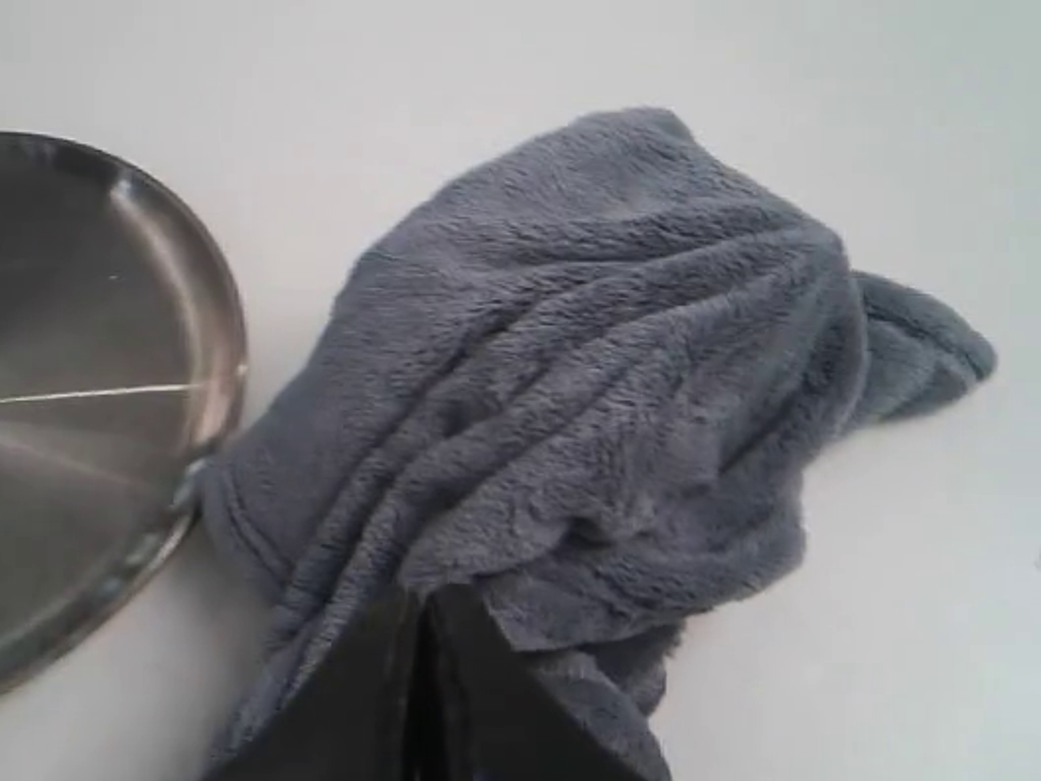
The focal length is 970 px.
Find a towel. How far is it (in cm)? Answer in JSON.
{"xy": [560, 405], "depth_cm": 23.4}
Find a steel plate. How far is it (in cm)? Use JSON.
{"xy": [12, 326], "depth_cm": 39.3}
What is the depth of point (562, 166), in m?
0.27
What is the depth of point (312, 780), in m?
0.07
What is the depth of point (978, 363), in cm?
35.9
